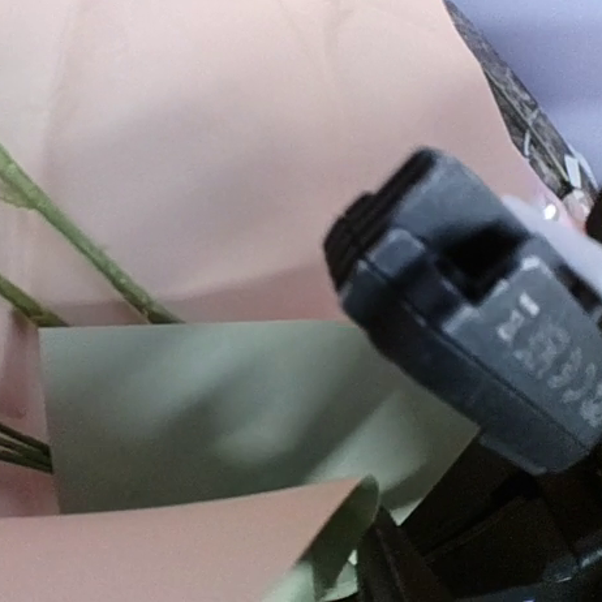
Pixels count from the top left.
Looking at the image, are the gripper's fingertips to the left or to the right of the paper at pixel 167,416? Answer: right
Would the fingertips overshoot the level of the paper at pixel 167,416 were the gripper moved 2.8 inches forward along its axis? Reply YES or NO. Answer: YES
